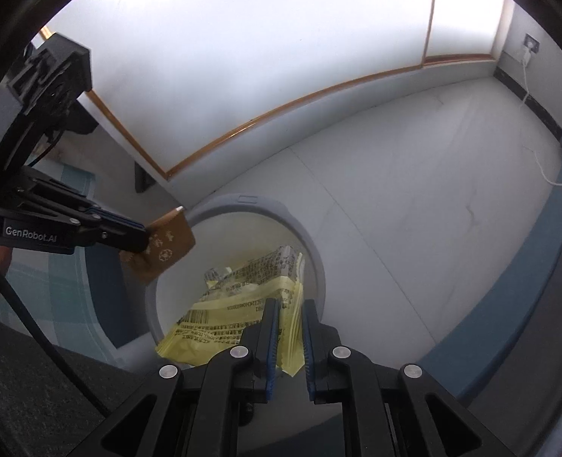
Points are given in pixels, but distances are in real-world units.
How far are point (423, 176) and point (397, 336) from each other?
369 millimetres

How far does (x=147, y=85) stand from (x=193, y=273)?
0.281 meters

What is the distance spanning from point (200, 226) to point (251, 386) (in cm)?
18.7

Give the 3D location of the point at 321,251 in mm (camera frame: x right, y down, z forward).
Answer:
(79, 45, 453)

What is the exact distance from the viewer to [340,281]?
1.389ft

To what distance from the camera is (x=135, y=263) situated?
137mm

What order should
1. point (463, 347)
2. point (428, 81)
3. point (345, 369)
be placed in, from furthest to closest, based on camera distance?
1. point (428, 81)
2. point (463, 347)
3. point (345, 369)

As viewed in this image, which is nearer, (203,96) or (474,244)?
(203,96)

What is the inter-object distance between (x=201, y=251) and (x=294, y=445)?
0.379 meters

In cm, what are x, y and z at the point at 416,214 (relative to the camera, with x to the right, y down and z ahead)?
(29.2, -3.6, 44.1)

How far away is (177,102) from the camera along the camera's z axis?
1.008 feet

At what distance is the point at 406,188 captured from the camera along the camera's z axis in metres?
0.469

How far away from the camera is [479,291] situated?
0.344 m

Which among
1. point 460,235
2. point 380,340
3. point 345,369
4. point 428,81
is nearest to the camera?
point 345,369

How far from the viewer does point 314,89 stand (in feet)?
1.378

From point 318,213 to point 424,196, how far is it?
251 millimetres

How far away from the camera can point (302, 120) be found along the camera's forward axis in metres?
0.480

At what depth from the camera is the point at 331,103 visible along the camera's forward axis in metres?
0.472

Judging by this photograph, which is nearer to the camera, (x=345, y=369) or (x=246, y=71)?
(x=345, y=369)

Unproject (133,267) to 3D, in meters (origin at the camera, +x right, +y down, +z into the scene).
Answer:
(-0.102, 0.024, 0.135)

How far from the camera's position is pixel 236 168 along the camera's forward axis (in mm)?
501

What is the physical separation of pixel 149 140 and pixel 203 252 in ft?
0.803

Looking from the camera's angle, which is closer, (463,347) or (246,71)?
(463,347)
